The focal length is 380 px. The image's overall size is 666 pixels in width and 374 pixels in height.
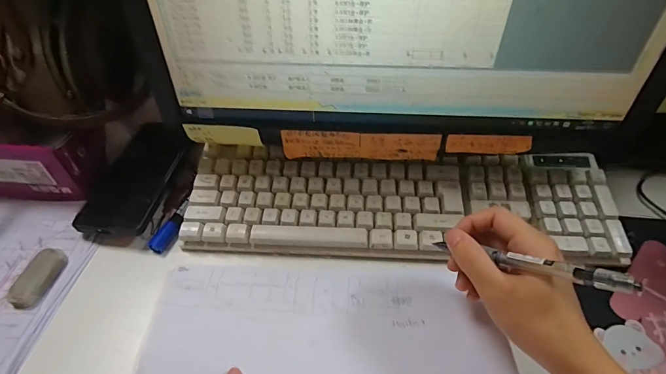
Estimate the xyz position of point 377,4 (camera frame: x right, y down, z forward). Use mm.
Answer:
(34, -140, 289)

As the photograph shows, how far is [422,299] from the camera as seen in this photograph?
33.5 centimetres

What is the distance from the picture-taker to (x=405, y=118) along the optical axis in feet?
1.15

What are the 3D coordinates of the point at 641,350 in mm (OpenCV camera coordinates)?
(250, 132, 305)

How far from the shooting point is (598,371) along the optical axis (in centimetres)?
22.8

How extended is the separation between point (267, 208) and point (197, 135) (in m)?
0.10

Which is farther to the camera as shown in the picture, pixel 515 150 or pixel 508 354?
pixel 515 150

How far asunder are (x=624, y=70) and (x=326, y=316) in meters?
0.32

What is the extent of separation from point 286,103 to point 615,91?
0.934 feet

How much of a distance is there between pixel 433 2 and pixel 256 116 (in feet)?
0.61

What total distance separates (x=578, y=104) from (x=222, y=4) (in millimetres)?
312

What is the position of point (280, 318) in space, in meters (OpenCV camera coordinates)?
(-0.046, 0.115, 0.328)

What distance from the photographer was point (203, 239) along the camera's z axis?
14.66 inches

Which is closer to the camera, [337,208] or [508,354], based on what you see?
[508,354]

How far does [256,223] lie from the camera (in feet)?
1.23

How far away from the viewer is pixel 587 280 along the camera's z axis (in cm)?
22.0

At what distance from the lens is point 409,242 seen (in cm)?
35.9

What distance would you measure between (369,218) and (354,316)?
95mm

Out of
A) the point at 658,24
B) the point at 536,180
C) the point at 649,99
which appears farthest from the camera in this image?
the point at 536,180

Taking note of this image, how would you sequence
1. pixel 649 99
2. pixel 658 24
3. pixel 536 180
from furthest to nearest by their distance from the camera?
1. pixel 536 180
2. pixel 649 99
3. pixel 658 24

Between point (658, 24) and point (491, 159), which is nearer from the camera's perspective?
point (658, 24)

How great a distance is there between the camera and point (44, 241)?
15.73 inches

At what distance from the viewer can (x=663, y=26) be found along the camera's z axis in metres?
0.28
